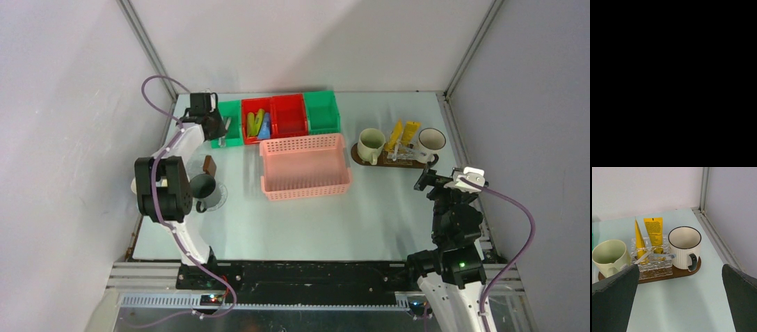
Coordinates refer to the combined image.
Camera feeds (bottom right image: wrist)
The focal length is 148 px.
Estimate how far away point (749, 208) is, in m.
0.444
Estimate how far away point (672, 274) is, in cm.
43.4
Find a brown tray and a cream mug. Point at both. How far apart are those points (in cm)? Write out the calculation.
Brown tray: pixel (683, 272), depth ~ 43.9 cm
Cream mug: pixel (610, 257), depth ~ 41.9 cm
Difference in the image plane ~ 21.5 cm
Depth difference = 43.9 - 41.9 = 2.0 cm
Total distance = sqrt(difference in the image plane**2 + depth difference**2) = sqrt(21.5**2 + 2.0**2) = 21.6 cm
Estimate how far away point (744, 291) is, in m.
0.098
